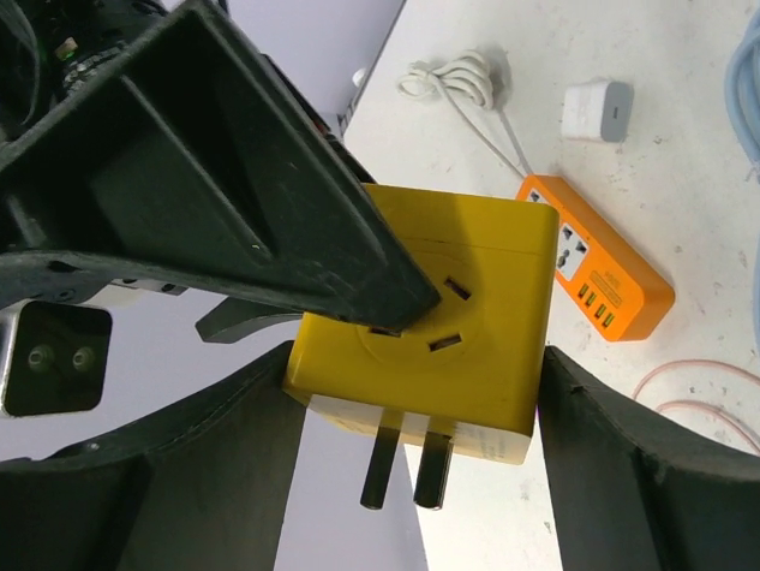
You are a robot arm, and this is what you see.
Prompt: whats the distance to the cube at pixel (x=444, y=319) from the gripper fingers
Response: 3.1 cm

